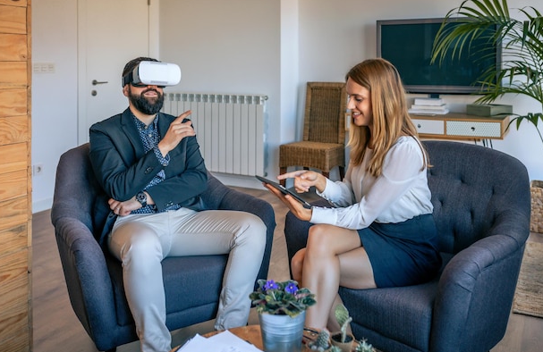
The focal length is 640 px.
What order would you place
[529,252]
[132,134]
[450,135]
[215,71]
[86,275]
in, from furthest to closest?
[215,71], [450,135], [529,252], [132,134], [86,275]

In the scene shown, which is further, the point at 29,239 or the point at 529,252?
the point at 529,252

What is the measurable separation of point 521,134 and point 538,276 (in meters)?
1.66

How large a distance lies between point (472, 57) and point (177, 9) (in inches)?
110

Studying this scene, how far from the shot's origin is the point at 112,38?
18.4 feet

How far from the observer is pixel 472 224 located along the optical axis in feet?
8.05

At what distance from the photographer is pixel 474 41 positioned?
492cm

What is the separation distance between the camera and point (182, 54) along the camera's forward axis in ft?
20.2

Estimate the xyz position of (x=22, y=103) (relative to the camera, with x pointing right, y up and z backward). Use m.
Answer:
(-0.83, 0.24, -2.14)

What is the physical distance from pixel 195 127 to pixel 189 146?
345 centimetres

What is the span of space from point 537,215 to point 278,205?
200cm

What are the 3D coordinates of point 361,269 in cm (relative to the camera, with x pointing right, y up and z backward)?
(31, -32, -219)

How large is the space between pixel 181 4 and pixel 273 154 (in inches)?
66.9

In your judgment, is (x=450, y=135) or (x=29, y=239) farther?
(x=450, y=135)

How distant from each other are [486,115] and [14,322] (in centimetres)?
373

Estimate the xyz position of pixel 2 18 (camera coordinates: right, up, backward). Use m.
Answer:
(-0.86, 0.50, -2.03)

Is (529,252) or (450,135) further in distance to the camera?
(450,135)

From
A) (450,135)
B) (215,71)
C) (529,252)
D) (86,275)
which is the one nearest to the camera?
(86,275)

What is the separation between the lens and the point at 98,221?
8.36 ft

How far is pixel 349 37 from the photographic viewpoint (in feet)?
18.3

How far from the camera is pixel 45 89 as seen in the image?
4.98 m

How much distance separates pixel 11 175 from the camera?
2140mm

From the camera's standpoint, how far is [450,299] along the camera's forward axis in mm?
1933
